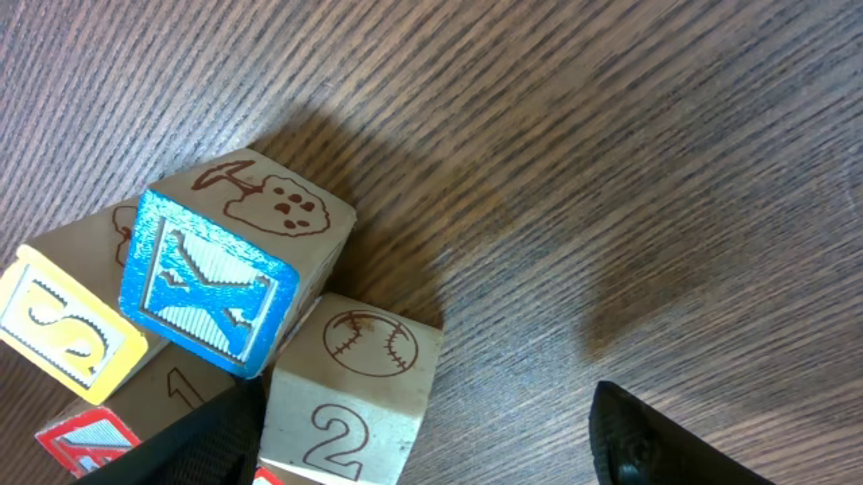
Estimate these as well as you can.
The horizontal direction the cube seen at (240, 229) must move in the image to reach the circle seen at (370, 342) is right.
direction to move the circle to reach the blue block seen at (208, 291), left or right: left
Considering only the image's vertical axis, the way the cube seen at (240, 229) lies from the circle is up.
